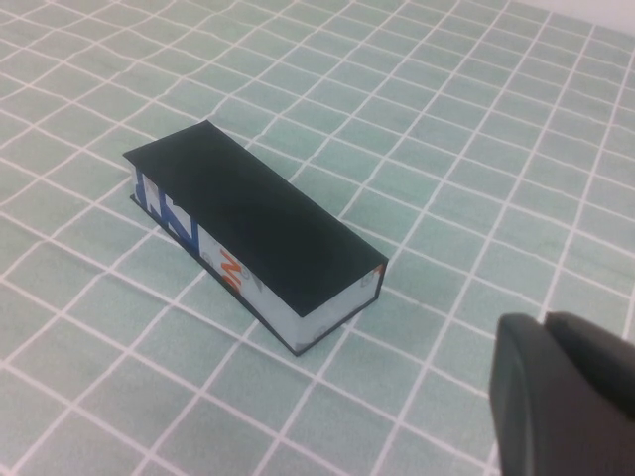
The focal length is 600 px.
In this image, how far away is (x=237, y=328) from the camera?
0.341 m

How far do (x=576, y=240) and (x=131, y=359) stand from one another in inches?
11.81

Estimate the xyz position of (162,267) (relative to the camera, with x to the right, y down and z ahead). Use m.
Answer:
(-0.093, 0.010, 0.368)

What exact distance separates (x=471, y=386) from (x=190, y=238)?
18.3 cm

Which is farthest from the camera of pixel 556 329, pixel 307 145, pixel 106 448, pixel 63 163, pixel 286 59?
pixel 286 59

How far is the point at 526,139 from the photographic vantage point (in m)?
0.495

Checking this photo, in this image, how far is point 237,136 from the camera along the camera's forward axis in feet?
1.528

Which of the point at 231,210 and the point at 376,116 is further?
the point at 376,116

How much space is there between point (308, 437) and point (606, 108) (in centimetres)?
41.6

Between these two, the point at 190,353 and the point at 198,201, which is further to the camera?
the point at 198,201

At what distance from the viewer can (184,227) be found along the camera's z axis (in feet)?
1.201

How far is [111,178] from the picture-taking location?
1.379ft

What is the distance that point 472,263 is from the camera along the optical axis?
1.290 ft

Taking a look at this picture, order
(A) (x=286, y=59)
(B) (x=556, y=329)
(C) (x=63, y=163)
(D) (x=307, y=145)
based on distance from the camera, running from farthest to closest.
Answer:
(A) (x=286, y=59), (D) (x=307, y=145), (C) (x=63, y=163), (B) (x=556, y=329)

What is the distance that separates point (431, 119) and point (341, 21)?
180 mm

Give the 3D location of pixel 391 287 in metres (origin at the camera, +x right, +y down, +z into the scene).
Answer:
(0.047, 0.022, 0.373)

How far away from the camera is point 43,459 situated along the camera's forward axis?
11.07 inches

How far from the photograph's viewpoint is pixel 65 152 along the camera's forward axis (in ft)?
1.428

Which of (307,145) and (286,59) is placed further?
(286,59)

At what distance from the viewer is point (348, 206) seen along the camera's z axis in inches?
16.57

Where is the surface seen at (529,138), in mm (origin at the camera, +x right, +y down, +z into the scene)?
(175, -93, 497)

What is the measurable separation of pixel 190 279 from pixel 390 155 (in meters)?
0.192

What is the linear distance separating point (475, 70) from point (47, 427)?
0.466 m
